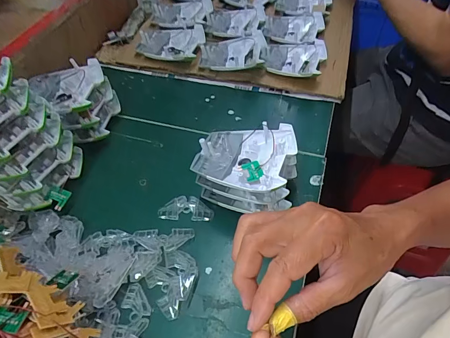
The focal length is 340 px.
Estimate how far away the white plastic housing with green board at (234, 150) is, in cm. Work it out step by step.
Edge pixels: (191, 164), (295, 168)
Actual size ≈ 12.0 cm
Apparent size = √((295 − 191)² + (168 − 164)²) = 104 px
Depth = focal length × actual size / apparent size = 340 × 12.0 / 104 = 39.2 cm
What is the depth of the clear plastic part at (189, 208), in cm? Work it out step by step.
Edge pixels: (158, 210), (213, 212)
Actual size ≈ 6.9 cm
Apparent size = √((213 − 158)² + (212 − 210)²) = 55 px
Depth = focal length × actual size / apparent size = 340 × 6.9 / 55 = 42.7 cm
